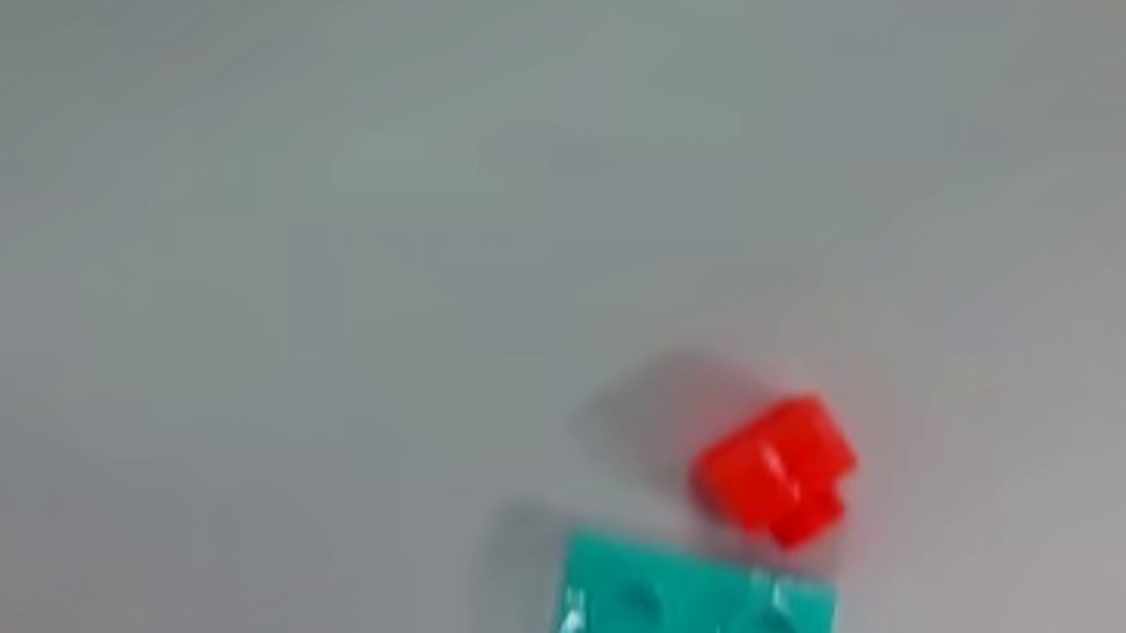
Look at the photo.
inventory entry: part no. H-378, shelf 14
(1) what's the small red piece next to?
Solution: a teal plastic-looking piece
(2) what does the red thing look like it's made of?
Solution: it looks like it's made of shiny plastic.
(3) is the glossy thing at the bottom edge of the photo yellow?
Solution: no, it's teal.
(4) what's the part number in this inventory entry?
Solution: the part number is H-378.
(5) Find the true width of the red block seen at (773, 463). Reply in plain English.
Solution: I'd say 1.7 centimetres.
